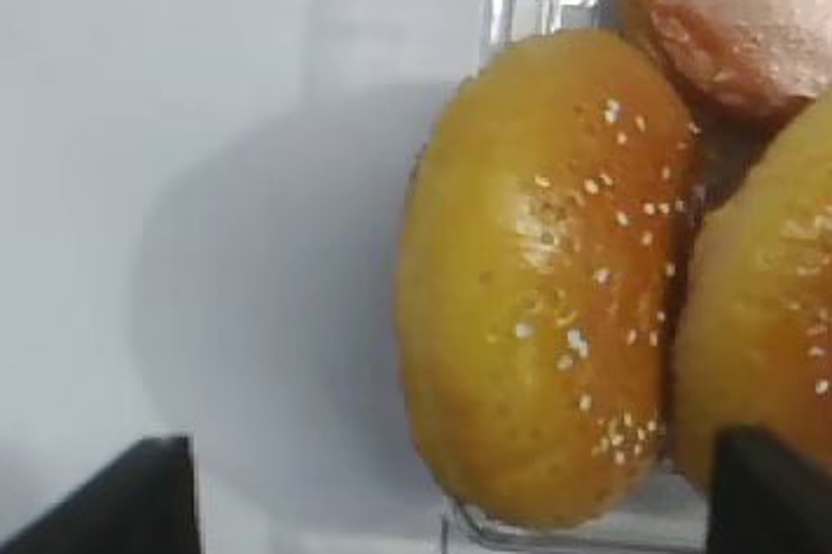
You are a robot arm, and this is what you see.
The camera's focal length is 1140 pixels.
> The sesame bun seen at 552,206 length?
Roughly 8.6 cm
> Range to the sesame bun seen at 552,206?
Roughly 17.9 cm
